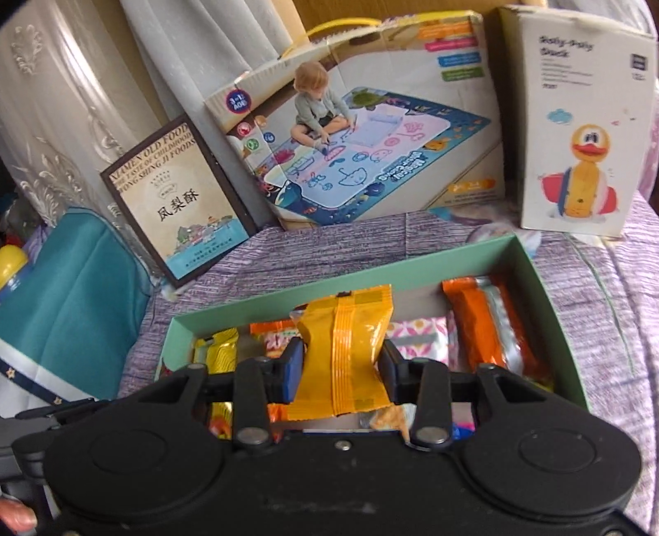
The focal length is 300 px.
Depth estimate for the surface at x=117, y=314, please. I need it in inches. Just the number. 16.5
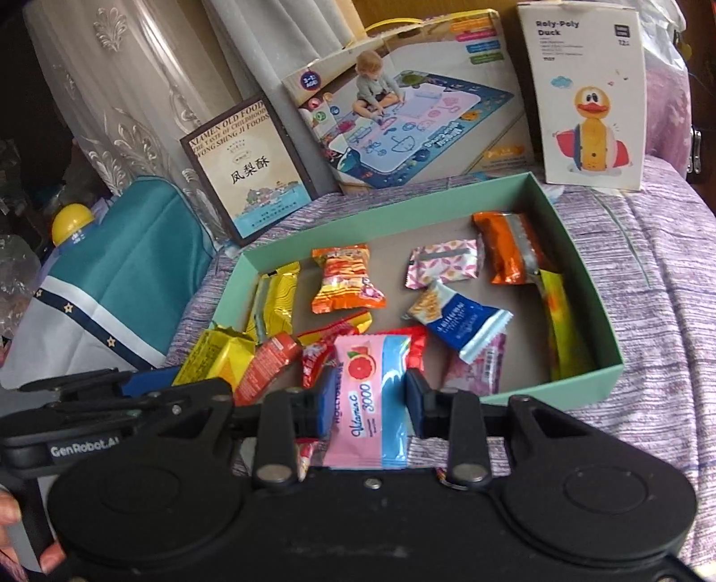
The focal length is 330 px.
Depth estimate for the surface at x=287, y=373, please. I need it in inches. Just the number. 13.1
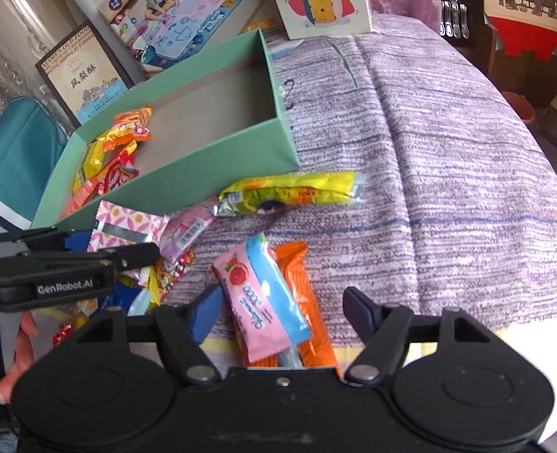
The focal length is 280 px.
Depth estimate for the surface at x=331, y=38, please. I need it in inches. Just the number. 13.8
